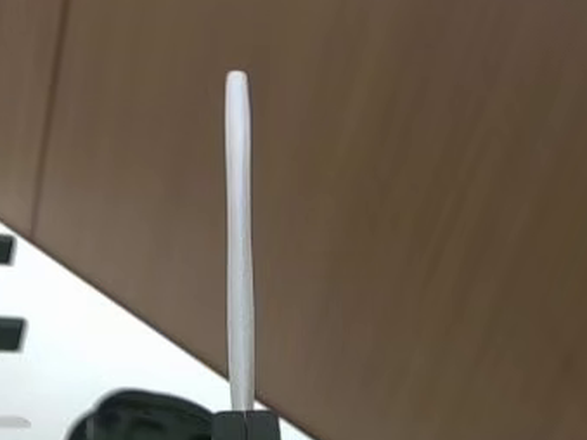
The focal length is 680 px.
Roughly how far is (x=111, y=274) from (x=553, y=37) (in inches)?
16.30

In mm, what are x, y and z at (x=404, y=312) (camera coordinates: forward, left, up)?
(446, -69, -60)

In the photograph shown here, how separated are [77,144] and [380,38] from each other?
1.060ft

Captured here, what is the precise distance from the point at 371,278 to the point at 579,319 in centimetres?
12.5

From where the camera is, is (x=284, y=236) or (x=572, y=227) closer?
(x=572, y=227)

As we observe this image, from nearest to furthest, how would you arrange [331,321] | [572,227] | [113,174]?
[572,227] → [331,321] → [113,174]

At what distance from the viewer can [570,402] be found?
394 mm

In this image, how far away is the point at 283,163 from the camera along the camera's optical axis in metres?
0.49

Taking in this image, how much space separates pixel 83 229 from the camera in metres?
0.64

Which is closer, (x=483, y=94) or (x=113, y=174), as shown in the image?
(x=483, y=94)

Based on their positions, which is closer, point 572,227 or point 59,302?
point 572,227

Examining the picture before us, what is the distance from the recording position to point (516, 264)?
0.40 m

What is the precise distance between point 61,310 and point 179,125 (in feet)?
0.61

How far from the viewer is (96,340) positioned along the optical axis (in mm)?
535

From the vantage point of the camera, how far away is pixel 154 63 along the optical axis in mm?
547

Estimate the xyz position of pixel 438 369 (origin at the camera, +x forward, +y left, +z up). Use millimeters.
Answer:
(438, -90, -94)

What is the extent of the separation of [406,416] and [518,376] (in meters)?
0.08

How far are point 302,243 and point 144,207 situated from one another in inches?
6.50

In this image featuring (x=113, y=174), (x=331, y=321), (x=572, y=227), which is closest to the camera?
(x=572, y=227)

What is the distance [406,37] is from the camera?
16.50 inches

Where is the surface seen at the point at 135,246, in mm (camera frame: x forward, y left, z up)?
(594, 140, -24)

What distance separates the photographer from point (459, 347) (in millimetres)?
427

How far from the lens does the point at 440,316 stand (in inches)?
16.99
